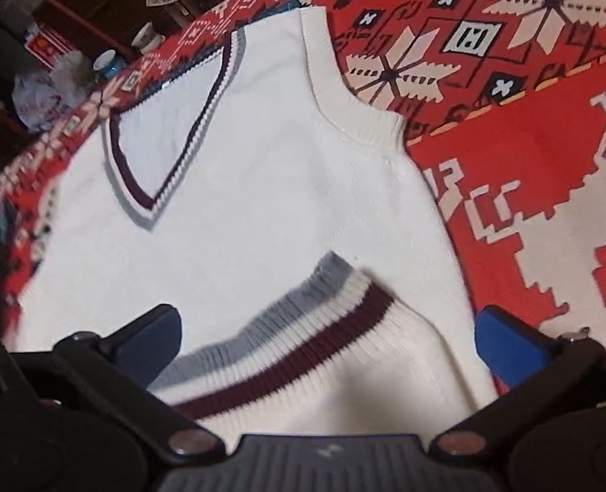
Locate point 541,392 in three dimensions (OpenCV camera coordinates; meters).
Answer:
(0.039, 0.025, 0.066)

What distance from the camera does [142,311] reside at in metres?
0.33

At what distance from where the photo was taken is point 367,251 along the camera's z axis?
24.8 centimetres

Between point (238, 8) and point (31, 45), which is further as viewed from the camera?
point (31, 45)

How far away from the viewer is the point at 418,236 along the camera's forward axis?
0.770 feet

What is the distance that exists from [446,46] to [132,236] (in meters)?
0.29

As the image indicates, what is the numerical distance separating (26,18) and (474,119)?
2550 mm

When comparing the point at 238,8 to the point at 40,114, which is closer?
the point at 238,8

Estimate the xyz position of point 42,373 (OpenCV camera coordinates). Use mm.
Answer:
(-49, 25, 74)

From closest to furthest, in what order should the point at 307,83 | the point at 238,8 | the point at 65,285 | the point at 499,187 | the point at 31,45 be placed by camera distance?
1. the point at 499,187
2. the point at 307,83
3. the point at 65,285
4. the point at 238,8
5. the point at 31,45

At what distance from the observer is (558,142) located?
215mm

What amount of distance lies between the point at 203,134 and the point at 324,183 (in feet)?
0.47

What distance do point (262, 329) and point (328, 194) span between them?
0.09 meters

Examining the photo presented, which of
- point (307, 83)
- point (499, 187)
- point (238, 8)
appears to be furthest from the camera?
point (238, 8)

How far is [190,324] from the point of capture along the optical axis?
0.30 metres

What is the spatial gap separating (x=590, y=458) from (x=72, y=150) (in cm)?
62.4

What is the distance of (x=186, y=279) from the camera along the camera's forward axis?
0.32m

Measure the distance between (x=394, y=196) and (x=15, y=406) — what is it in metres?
0.22

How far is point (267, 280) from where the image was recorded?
0.28 meters

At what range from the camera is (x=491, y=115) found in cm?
24.4

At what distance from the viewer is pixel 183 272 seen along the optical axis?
319 mm

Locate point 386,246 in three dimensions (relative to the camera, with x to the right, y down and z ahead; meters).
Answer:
(0.044, 0.001, 0.243)
